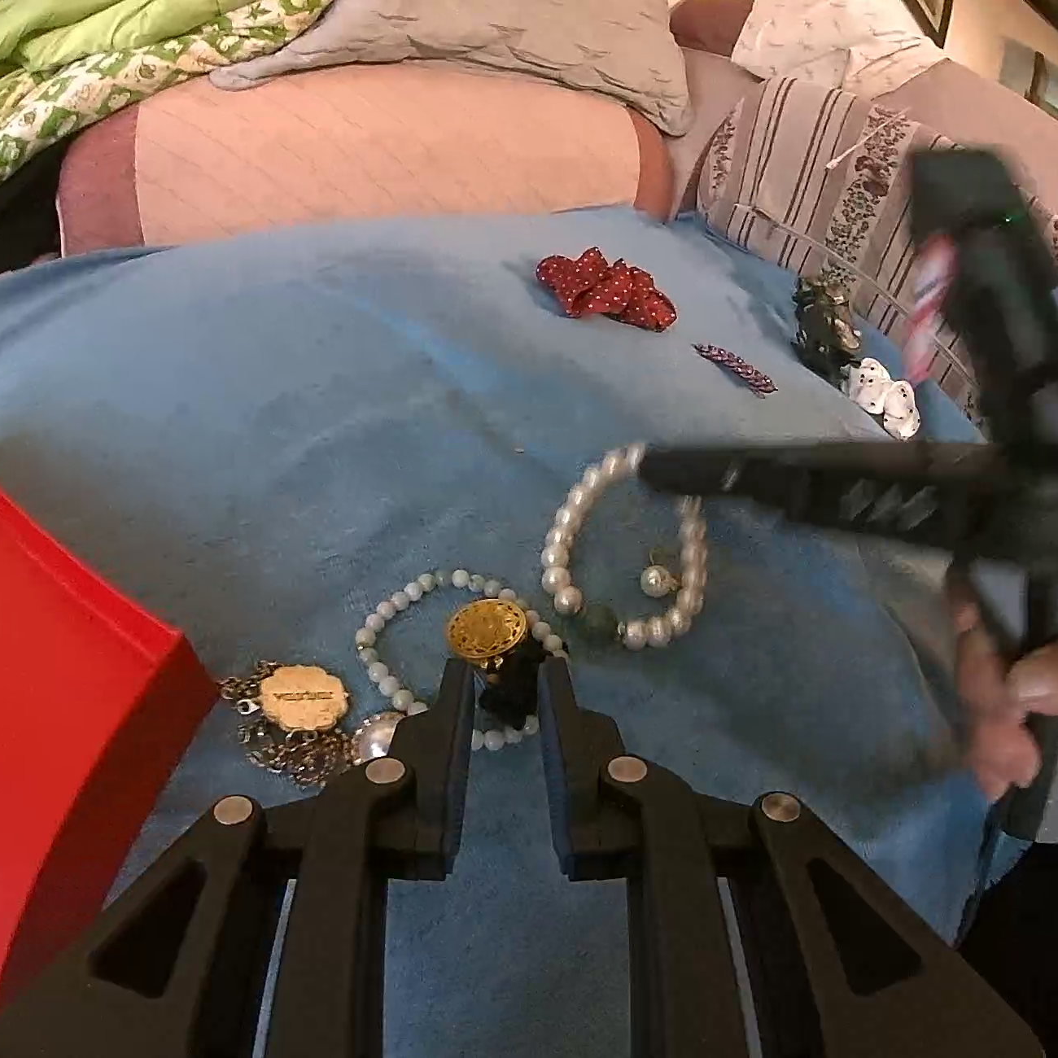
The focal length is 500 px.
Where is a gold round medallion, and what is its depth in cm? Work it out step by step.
Location: (487, 629)
Endpoints: (451, 646), (521, 611)
Apparent span = √((521 − 451)² + (646 − 611)²) = 78 px
True span ≈ 2.4 cm
Depth = focal length × true span ÷ apparent span = 500 × 2.4 ÷ 78 = 15.4 cm
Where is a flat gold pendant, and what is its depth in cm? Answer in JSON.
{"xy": [304, 698], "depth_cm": 12.4}
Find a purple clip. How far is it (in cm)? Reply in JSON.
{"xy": [737, 366], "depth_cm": 31.2}
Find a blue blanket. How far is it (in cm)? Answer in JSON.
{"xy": [268, 391], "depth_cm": 20.8}
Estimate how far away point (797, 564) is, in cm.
20.2
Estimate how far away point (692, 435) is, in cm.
24.9
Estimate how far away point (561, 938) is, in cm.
9.8
